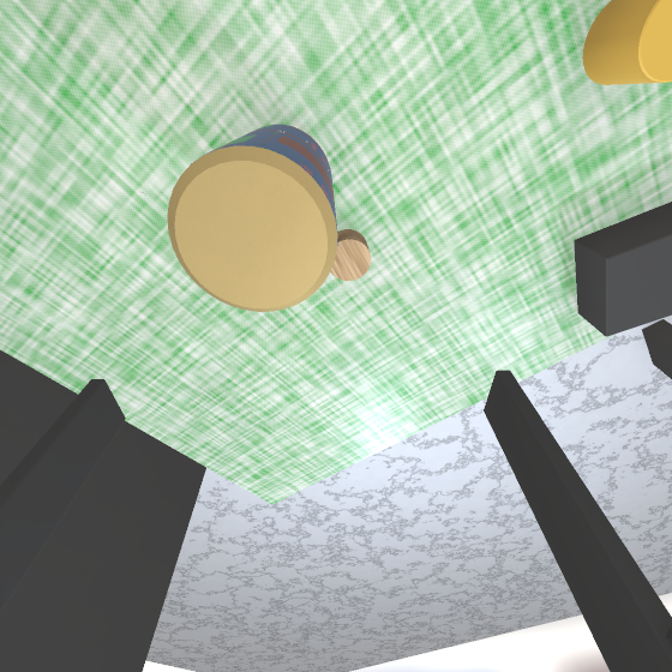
1. Is the cylinder at [630, 43] left or right of the robot hand?
right
2. Is the pointing axis of your fingers within 2 centimetres of the can at [257, 220]? (Y/N)
N
3. Give the straight-line distance between the cylinder at [351, 256] and the tool tip. Use centimeters. No need to be exact. Write numbers in words.
seventeen centimetres
4. In order to align with the box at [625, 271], should the arm translate left or right?
right
5. fingertips to point [41, 222] under 10 centimetres? (Y/N)
N
